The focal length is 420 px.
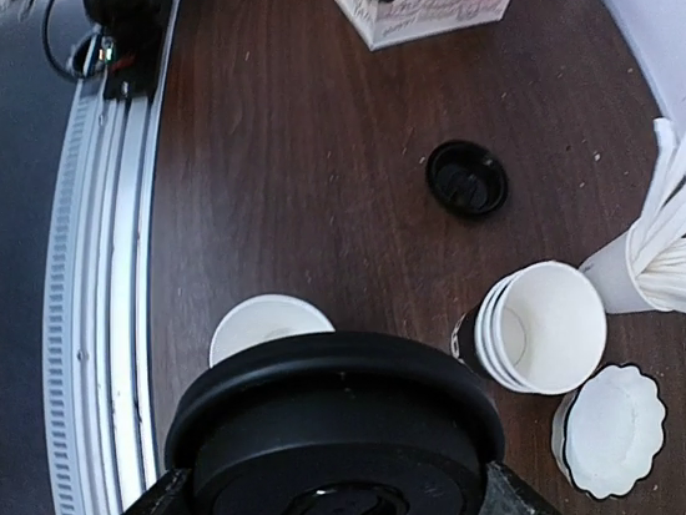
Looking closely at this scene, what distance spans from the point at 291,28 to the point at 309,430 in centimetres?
52.8

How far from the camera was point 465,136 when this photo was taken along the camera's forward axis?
0.451 meters

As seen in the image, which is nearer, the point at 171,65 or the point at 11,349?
the point at 11,349

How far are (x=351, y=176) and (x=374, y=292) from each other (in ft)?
0.400

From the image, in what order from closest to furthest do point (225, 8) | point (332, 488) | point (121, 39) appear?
point (332, 488) < point (121, 39) < point (225, 8)

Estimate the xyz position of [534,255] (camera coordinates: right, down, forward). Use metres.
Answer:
(0.203, -0.003, 0.419)

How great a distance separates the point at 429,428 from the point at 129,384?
1.223ft

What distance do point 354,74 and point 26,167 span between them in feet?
1.379

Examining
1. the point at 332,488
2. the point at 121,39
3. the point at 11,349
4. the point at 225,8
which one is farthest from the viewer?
the point at 225,8

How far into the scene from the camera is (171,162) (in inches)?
16.73

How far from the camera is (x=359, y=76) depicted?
1.528 feet

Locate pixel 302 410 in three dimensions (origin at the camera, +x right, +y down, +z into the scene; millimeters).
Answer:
(-7, 28, 75)

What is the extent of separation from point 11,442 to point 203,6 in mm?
594

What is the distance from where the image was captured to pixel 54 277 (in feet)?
1.253

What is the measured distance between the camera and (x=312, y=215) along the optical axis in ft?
1.366

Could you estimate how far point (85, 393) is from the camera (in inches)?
13.90

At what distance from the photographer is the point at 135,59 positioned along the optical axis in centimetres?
44.8

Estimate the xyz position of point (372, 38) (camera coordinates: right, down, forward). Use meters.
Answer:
(0.036, -0.264, 0.463)

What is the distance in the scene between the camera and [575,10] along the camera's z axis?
0.538m

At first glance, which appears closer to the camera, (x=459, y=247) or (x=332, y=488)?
(x=332, y=488)

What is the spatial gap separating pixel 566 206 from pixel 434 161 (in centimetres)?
16.8

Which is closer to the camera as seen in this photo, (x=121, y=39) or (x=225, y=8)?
(x=121, y=39)

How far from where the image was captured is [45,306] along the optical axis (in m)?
0.373
